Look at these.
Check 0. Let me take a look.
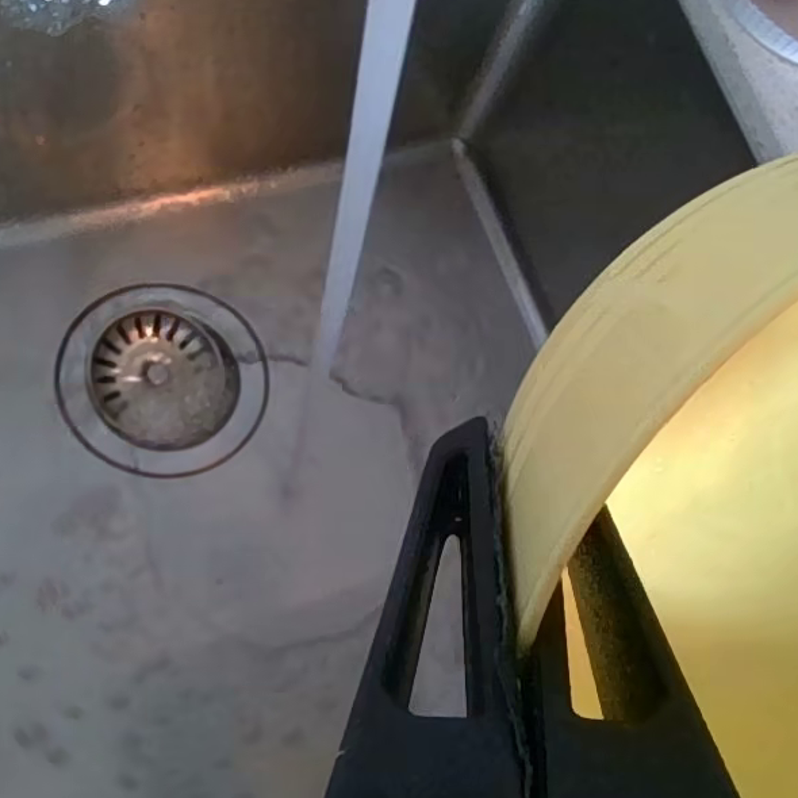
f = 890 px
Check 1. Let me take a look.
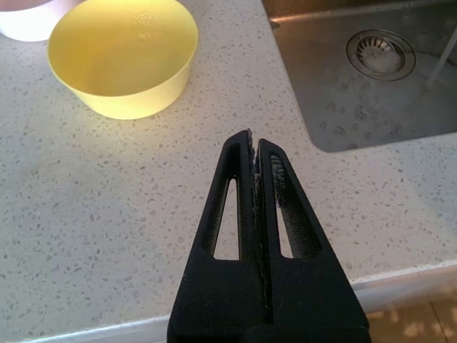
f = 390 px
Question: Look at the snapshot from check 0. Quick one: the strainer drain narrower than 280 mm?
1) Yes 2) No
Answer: 1

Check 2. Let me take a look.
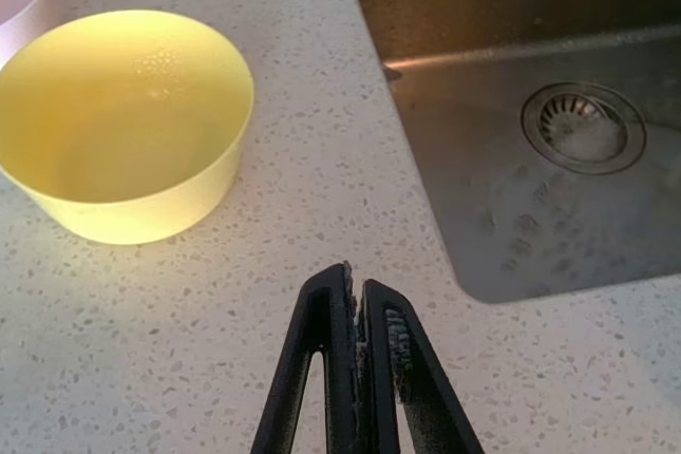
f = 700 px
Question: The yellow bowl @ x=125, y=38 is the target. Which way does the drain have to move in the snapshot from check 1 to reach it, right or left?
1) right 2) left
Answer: 2

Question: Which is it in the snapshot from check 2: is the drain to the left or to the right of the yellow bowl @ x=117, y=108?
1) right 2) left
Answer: 1

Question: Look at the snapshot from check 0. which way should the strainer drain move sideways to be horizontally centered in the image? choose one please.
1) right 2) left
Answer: 1

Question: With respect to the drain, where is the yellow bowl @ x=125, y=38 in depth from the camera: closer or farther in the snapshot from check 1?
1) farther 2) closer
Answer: 2

